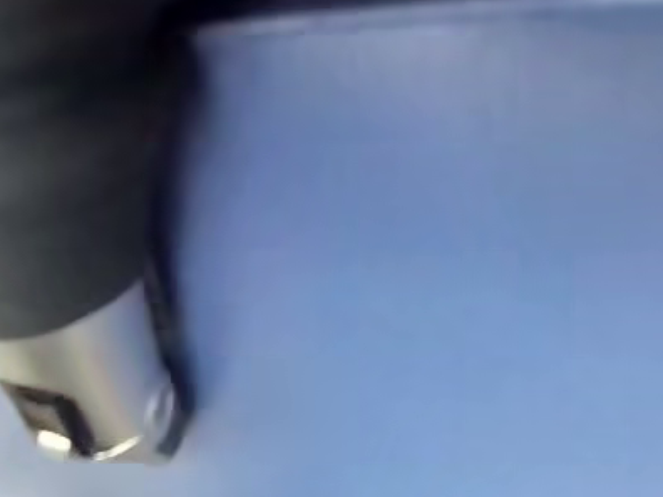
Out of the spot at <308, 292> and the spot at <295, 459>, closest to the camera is the spot at <308, 292>.
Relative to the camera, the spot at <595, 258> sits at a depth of 0.071 metres.
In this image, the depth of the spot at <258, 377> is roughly 0.096 metres.
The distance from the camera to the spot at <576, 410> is 0.085 metres.
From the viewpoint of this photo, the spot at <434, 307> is 0.082 metres away.
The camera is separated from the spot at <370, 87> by 0.067 metres.
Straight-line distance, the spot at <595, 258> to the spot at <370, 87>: 0.036 metres.
